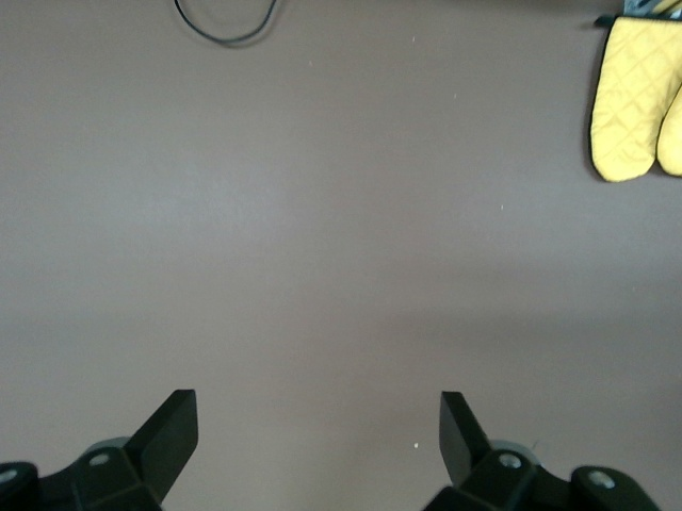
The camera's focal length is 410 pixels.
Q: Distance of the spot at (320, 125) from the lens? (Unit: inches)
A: 24.2 in
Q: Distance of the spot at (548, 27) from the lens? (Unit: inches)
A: 23.8 in
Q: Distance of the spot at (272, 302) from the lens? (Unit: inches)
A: 24.8 in
